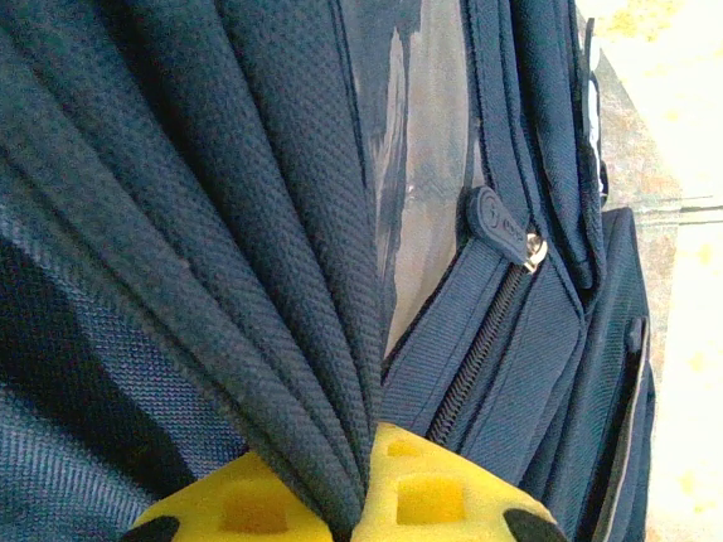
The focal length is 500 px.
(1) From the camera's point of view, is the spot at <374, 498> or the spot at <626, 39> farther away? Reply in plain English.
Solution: Farther: the spot at <626, 39>
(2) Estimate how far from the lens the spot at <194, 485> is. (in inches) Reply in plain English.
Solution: Looks like 2.8in.
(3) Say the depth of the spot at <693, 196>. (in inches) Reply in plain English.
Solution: Approximately 25.8in.
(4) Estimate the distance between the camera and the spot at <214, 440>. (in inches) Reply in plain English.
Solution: The spot at <214, 440> sits about 3.8in away.
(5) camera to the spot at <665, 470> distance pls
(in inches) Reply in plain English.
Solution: The depth is 24.0in.
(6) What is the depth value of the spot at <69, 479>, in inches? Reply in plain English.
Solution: 3.2in, roughly.
